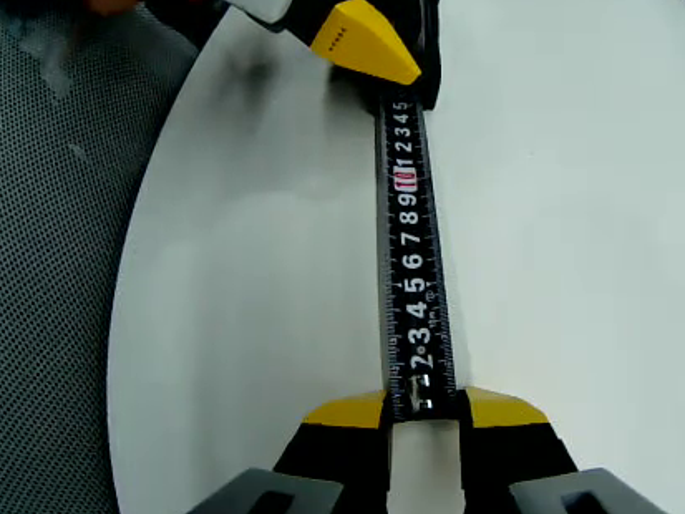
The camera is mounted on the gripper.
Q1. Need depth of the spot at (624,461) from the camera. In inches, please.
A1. 3.6 inches

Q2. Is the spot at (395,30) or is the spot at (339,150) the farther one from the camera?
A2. the spot at (339,150)

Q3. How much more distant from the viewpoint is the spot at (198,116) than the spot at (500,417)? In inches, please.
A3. 5.8 inches

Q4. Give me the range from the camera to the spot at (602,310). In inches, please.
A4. 4.6 inches

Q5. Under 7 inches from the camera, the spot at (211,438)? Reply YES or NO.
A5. YES

